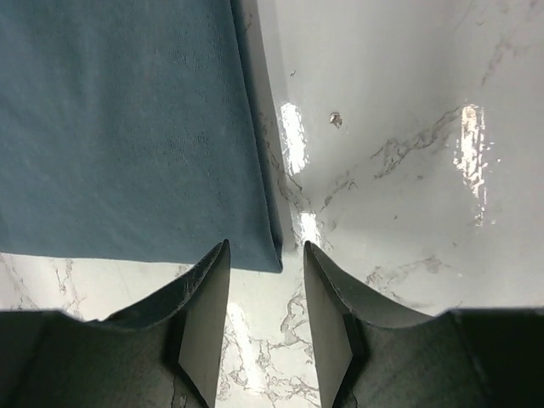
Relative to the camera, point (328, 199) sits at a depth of 157 millimetres.
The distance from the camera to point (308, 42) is 134 millimetres.
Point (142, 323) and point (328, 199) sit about 108 millimetres from each other.
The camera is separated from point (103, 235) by 212 millimetres.
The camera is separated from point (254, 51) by 144 millimetres.
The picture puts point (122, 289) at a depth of 253 millimetres.
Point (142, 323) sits 67 millimetres from the camera.
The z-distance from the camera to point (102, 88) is 168 millimetres.
